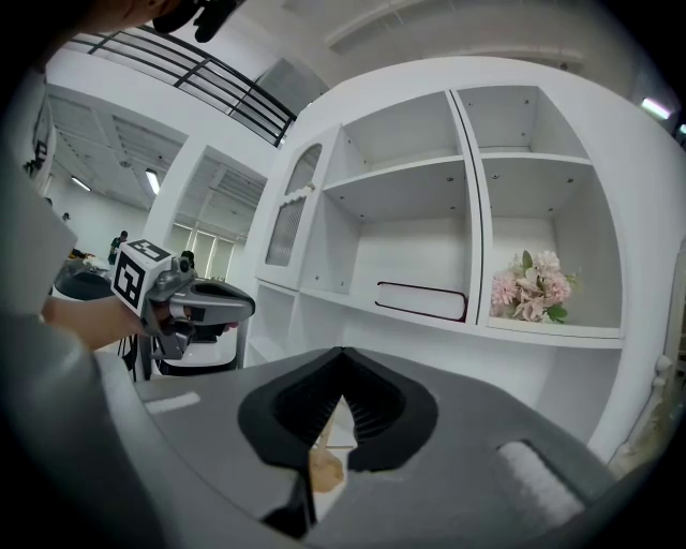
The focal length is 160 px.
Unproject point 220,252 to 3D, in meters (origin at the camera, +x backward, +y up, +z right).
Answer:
(-4.254, 0.572, -3.756)

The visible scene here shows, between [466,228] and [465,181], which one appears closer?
[465,181]

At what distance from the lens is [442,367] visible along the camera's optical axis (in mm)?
380

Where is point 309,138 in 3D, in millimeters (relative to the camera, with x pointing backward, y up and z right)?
(-1196, 1180, -303)

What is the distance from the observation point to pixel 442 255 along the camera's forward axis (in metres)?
0.443

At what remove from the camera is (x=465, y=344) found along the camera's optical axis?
0.358 meters

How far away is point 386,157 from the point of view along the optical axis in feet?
1.980

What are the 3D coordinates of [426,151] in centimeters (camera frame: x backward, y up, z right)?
(-51.7, 47.5, 32.8)

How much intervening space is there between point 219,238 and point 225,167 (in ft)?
11.401

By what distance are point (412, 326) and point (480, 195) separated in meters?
0.388

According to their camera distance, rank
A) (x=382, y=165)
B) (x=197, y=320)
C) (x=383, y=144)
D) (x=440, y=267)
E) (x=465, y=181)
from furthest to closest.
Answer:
1. (x=382, y=165)
2. (x=383, y=144)
3. (x=440, y=267)
4. (x=465, y=181)
5. (x=197, y=320)

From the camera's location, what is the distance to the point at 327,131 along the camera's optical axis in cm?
53.3

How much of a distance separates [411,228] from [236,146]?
1.933 meters

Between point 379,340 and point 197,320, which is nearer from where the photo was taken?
point 197,320

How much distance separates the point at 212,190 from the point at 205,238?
2608 millimetres

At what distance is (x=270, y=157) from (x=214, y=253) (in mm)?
4009

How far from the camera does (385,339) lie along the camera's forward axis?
0.501 metres

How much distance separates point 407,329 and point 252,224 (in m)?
1.676

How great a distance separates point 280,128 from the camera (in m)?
1.721

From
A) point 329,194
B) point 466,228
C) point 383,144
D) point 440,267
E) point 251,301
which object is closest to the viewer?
point 251,301

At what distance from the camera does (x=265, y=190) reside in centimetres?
152.5

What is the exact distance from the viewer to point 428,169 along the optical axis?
0.296m

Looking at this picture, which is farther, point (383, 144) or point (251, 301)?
point (383, 144)
